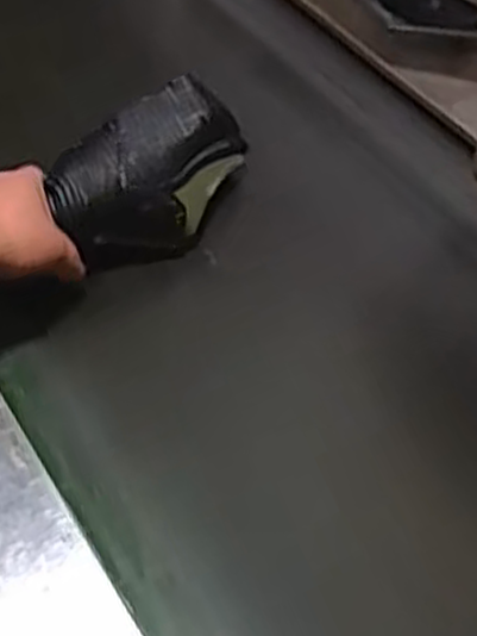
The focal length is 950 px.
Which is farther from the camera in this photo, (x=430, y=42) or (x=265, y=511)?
(x=430, y=42)

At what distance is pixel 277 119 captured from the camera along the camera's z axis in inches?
36.19

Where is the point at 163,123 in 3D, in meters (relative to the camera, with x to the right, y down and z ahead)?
(-0.058, -0.151, 0.730)

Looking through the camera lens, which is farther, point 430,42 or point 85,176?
point 430,42

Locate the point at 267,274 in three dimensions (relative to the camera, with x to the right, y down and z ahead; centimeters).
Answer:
(2.2, -3.5, 75.9)

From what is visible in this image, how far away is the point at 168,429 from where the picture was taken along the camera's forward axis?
0.65 m

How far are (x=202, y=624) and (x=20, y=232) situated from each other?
0.26 metres

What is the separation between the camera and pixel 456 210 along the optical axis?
814 mm

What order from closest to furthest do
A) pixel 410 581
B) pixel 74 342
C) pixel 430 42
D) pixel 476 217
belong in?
1. pixel 410 581
2. pixel 74 342
3. pixel 476 217
4. pixel 430 42

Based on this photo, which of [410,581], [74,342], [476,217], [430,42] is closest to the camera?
[410,581]

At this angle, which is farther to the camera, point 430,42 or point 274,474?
point 430,42

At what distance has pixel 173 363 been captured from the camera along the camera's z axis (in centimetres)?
68.1

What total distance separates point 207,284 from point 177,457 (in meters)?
0.16

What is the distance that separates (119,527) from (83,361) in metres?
0.12

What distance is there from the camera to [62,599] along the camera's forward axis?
0.52 metres

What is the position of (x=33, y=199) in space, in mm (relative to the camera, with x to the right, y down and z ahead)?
(-138, -79, 633)

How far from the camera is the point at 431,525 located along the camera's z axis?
62.8 centimetres

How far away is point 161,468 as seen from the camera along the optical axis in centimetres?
62.7

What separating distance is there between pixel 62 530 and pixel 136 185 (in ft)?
0.88

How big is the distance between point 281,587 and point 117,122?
1.117 feet

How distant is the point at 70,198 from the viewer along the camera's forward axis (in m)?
0.69

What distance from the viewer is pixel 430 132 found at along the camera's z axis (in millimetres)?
865

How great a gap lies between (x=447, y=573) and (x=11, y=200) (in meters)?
0.35
